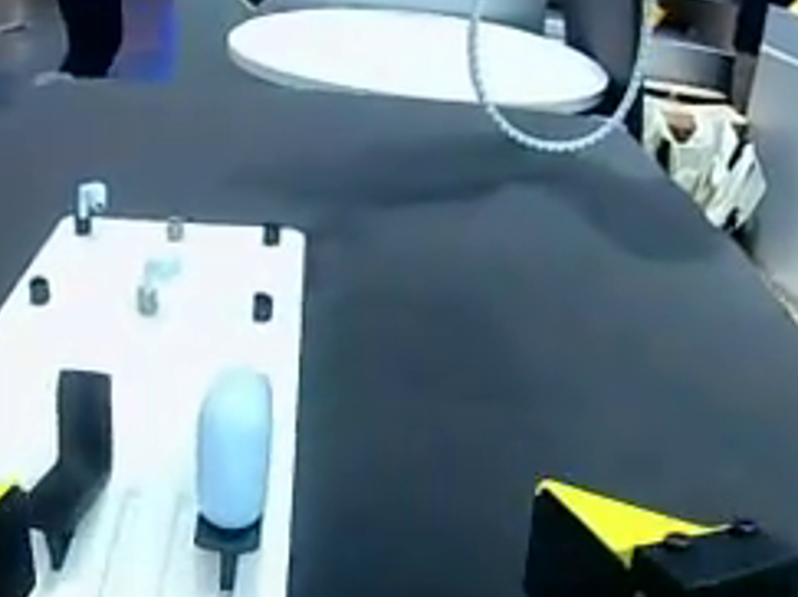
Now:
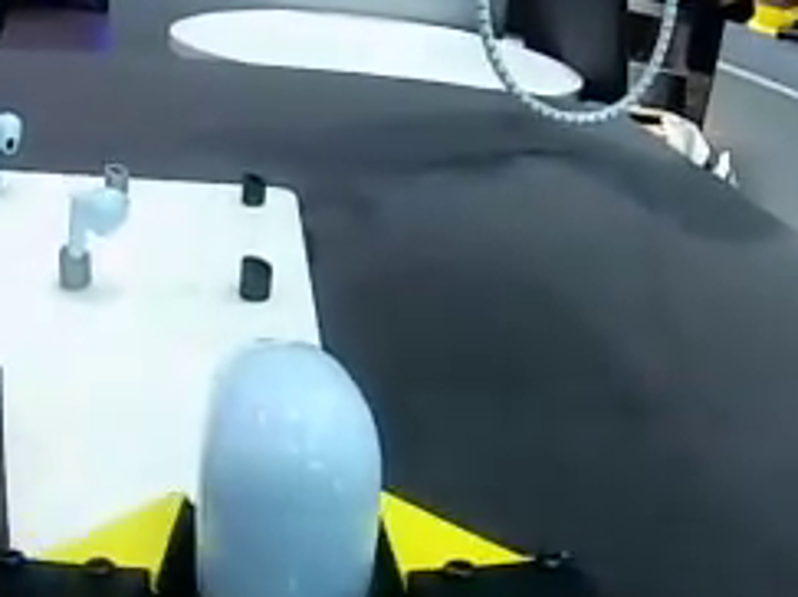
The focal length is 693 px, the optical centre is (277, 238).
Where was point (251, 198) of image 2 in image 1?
[269, 239]
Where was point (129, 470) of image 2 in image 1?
[178, 428]
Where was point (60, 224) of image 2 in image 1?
[137, 272]
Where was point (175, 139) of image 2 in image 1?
[224, 174]
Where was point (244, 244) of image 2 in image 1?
[260, 280]
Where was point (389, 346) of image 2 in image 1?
[350, 349]
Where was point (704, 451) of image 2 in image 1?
[552, 436]
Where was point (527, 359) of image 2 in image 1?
[443, 364]
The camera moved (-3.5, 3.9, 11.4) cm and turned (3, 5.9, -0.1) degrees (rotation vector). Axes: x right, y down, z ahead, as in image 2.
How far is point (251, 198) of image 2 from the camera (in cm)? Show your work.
Same point in image 1: (269, 239)
Lens distortion: small
With the camera's turn undone = (269, 239) rotated by (-3, -5.9, 0.1) degrees = (197, 275)
Parallax in y = 275 − 198 = 77 px
Pixels from centre = 275 − 238 = 37 px
Depth = (focal length × move down − pixels from centre × move ahead) / parallax = (693 × 3.9 − 37 × 11.4) / 77 = (2702.7 − 421.8) / 77 = 2280.9 / 77 = 29.6 cm
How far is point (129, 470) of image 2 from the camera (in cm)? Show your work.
Same point in image 1: (178, 428)
Lens distortion: too large to triangulate
Depth ≈ 14.5 cm
